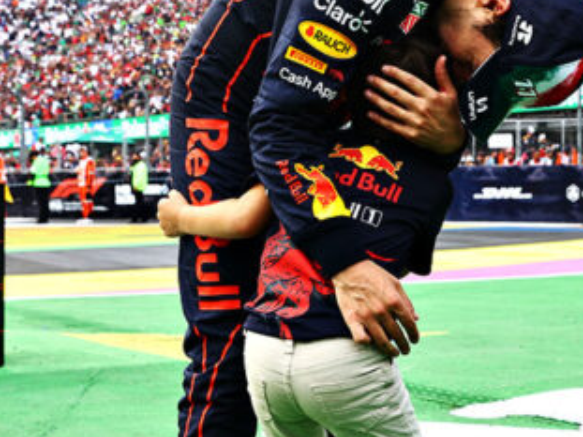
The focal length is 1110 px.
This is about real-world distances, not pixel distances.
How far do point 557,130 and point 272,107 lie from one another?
23.2 m

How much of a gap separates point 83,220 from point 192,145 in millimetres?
23750

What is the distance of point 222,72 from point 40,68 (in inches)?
1966

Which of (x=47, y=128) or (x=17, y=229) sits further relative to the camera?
(x=47, y=128)

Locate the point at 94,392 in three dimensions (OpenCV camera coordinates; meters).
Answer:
(-0.86, 0.77, 4.97)

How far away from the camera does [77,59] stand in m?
49.5

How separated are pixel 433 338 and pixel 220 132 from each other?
440 cm

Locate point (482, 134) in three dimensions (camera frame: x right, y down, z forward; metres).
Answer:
(0.35, -0.15, 1.99)

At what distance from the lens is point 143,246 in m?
16.2

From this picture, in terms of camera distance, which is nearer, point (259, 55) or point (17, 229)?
point (259, 55)

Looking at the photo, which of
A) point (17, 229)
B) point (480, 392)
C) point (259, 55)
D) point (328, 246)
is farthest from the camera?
point (17, 229)

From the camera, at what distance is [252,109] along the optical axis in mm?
2176

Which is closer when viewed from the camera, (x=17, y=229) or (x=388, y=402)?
(x=388, y=402)

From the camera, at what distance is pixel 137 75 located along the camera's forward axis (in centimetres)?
4229

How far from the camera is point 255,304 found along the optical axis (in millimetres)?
2038

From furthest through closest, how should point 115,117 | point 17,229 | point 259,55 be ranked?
point 115,117, point 17,229, point 259,55

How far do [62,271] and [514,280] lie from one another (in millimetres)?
4876

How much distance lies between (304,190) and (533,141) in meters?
23.6

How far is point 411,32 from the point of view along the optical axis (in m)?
2.06

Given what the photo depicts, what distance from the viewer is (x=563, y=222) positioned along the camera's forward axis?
72.9ft

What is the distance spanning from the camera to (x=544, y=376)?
17.1 ft

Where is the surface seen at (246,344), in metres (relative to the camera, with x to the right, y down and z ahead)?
(-0.08, 0.23, 2.05)

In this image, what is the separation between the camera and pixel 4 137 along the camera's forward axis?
122 feet
